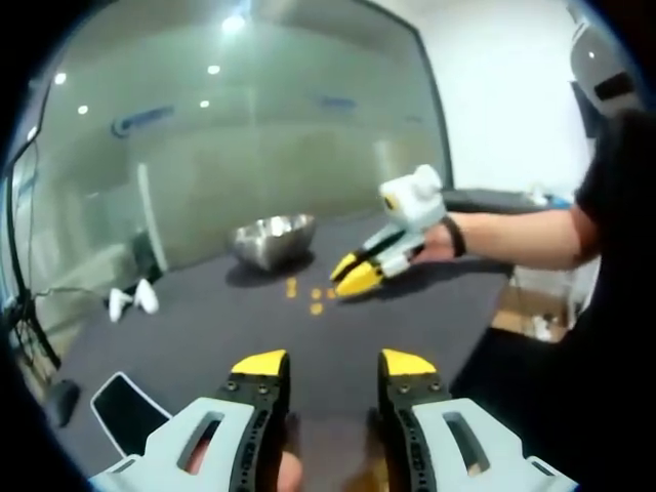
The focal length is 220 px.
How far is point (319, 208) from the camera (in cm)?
88.9
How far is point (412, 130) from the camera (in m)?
1.144
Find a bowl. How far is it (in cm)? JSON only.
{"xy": [272, 239], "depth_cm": 36.0}
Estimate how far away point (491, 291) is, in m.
0.248
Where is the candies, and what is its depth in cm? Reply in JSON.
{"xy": [316, 297], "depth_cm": 32.1}
